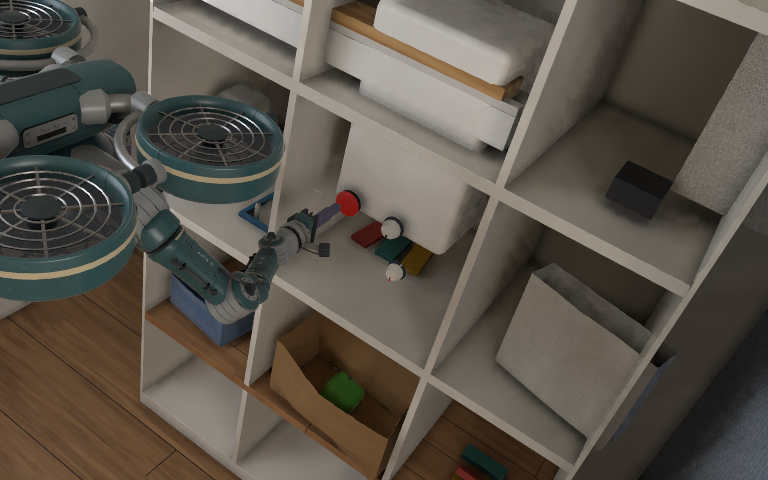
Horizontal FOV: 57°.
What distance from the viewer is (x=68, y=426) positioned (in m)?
2.48

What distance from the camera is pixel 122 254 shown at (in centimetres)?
94.1

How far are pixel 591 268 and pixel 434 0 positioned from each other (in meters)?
0.98

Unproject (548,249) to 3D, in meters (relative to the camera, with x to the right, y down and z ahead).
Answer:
(0.503, 0.029, 2.169)

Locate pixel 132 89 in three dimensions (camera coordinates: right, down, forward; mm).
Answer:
(-445, -266, 1255)

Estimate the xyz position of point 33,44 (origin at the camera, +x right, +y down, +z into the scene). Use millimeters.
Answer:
(-626, -349, 1267)

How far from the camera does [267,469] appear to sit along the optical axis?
2449 millimetres

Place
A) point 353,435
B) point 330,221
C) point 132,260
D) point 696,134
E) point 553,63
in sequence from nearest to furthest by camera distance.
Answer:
point 553,63, point 696,134, point 353,435, point 330,221, point 132,260

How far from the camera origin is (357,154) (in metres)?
1.68

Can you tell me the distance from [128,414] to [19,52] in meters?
1.65

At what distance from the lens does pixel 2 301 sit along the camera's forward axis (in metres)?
2.73

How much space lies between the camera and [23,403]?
8.220ft

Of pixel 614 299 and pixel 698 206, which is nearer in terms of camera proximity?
pixel 698 206

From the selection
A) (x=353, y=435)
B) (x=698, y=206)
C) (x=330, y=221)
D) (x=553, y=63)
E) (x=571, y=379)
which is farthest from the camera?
(x=330, y=221)

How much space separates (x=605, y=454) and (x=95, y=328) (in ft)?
6.54

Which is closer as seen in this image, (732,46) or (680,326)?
(732,46)

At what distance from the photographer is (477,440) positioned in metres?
2.23

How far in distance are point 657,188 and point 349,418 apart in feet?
3.32

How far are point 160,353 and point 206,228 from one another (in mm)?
780

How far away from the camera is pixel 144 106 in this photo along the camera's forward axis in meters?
1.21

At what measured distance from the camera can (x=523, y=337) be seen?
172.5cm

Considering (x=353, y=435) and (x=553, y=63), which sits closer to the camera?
(x=553, y=63)

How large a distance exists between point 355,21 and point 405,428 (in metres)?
1.04
